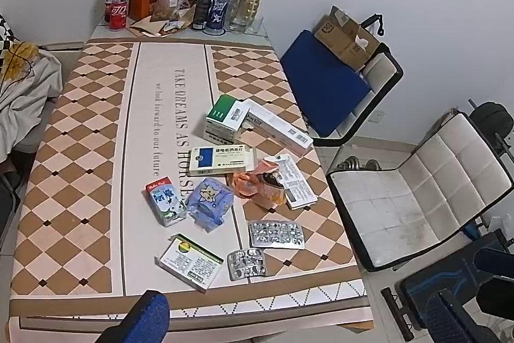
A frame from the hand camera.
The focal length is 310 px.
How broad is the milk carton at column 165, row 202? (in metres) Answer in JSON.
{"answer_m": 0.054}
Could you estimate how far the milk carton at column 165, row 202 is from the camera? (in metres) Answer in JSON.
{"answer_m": 0.482}
